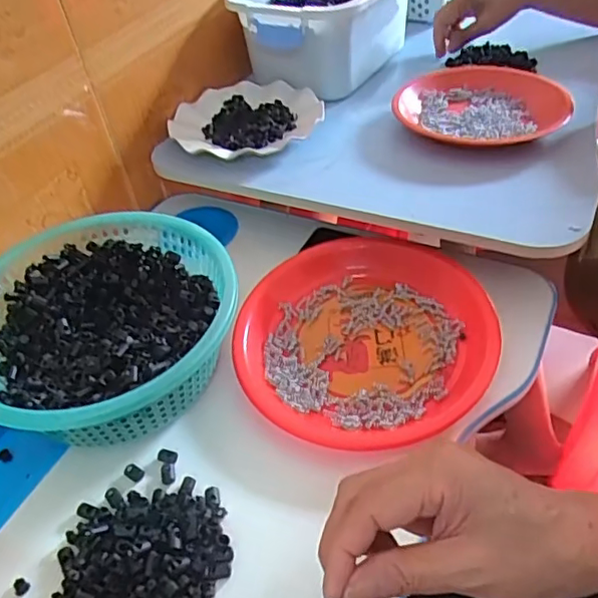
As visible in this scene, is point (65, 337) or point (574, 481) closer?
point (65, 337)

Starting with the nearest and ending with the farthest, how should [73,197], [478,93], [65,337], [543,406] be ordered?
[65,337], [73,197], [478,93], [543,406]

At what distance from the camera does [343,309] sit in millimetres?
568

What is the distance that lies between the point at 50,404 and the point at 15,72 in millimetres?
316

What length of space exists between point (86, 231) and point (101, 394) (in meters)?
0.213

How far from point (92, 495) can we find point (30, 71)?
0.401m

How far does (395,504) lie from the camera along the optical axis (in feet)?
0.819

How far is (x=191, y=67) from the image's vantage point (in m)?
0.839

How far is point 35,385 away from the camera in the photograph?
49.7 centimetres

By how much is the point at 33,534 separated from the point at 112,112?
0.456 m

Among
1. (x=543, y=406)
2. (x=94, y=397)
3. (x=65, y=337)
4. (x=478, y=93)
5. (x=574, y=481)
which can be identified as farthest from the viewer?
(x=543, y=406)

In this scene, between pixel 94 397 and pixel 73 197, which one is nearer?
pixel 94 397

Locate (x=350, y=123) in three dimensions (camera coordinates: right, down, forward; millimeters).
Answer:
(64, -216, 717)

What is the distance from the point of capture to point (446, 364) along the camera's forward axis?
504mm

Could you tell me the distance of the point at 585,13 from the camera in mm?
867

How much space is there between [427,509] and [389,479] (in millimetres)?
20

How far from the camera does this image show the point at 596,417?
940mm

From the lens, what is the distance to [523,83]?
28.69 inches

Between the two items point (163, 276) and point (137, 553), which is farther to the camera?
point (163, 276)

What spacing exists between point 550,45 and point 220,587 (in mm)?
870

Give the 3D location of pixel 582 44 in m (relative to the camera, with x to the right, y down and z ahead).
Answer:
(0.445, -0.400, 0.915)

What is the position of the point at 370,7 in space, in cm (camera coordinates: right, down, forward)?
(9.5, -38.7, 77.3)

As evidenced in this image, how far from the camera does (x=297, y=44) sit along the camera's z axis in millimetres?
764
